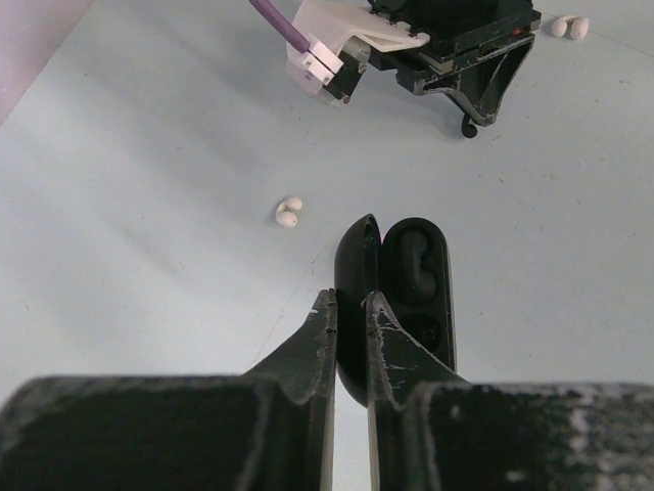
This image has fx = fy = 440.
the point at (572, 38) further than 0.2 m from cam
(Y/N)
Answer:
Y
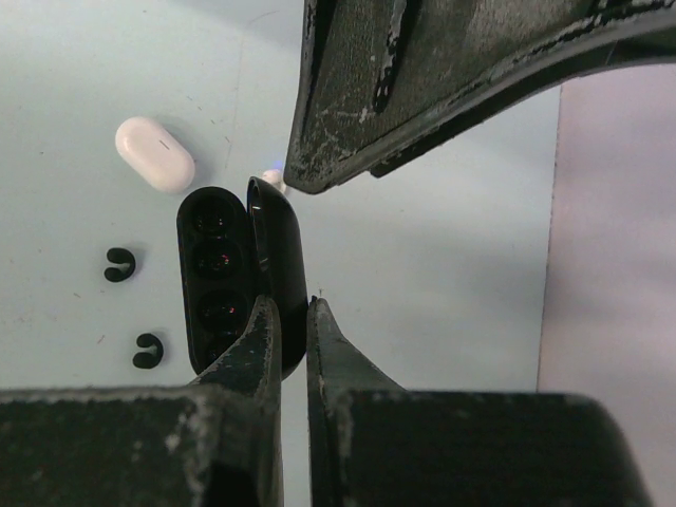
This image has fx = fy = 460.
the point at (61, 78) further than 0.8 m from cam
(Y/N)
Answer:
N
